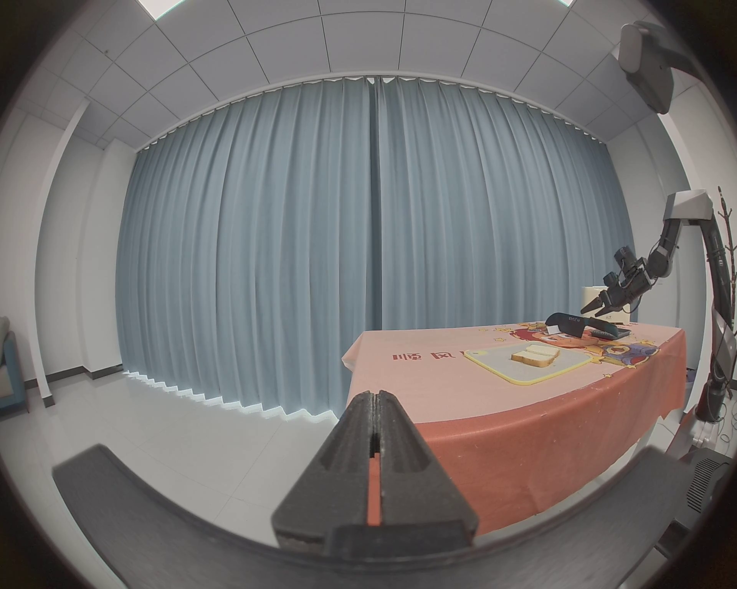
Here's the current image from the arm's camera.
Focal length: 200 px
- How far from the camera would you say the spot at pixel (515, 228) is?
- 48.4 in, roughly.
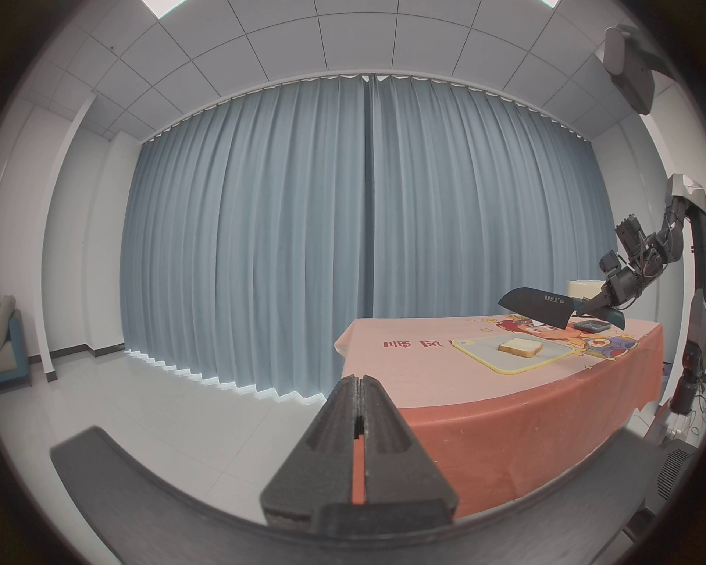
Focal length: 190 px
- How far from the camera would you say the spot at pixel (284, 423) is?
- 40.1 in, roughly.
